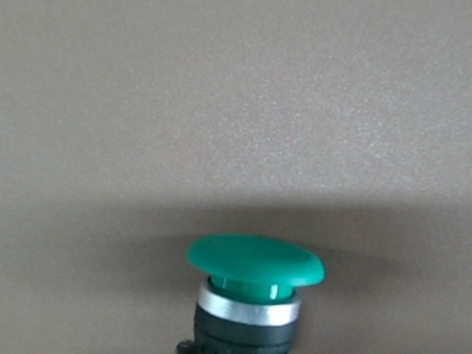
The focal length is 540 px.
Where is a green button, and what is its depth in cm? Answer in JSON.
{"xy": [251, 269], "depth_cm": 14.6}
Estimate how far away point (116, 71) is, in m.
0.173
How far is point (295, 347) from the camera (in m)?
0.173
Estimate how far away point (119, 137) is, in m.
0.174
